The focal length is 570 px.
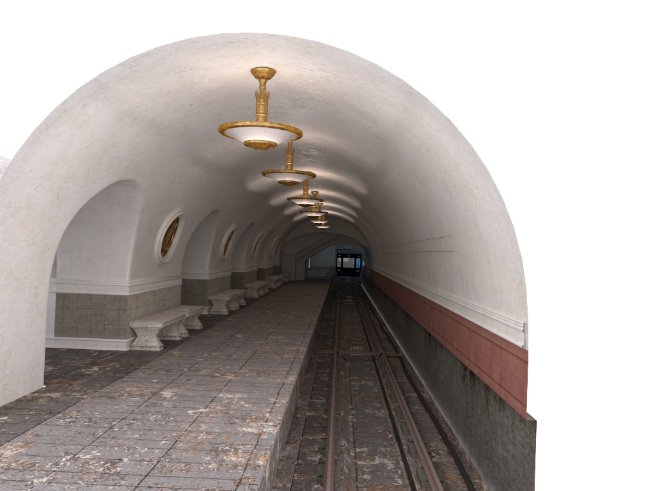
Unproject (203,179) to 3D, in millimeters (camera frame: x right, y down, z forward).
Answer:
(-2533, -1335, 11548)

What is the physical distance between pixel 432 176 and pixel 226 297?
31.3ft

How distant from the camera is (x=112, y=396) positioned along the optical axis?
6946 millimetres

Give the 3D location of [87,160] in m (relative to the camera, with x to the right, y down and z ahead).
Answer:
(-2.97, -1.05, 7.03)

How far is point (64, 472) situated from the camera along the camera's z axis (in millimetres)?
4574

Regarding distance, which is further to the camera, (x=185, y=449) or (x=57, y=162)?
(x=57, y=162)

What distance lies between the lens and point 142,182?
904cm

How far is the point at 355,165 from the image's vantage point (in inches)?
483

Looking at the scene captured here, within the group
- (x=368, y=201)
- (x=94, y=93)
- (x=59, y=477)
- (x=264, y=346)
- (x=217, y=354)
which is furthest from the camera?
(x=368, y=201)

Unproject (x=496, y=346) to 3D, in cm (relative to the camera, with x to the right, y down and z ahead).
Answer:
(198, 118, 664)

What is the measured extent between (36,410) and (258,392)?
8.46 ft

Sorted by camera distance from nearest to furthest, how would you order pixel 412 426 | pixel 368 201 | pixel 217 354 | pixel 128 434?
pixel 128 434, pixel 412 426, pixel 217 354, pixel 368 201

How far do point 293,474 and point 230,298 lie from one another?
934 centimetres

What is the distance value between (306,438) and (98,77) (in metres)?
5.92

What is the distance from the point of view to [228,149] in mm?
10618

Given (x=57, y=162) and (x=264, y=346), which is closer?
(x=57, y=162)

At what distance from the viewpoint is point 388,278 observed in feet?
71.5

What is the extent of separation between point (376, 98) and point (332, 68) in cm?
69

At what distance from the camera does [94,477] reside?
451 centimetres

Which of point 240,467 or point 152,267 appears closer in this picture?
point 240,467

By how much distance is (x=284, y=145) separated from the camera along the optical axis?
11.5 metres

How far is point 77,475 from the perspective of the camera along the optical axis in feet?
14.8

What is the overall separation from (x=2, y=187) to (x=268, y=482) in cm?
396
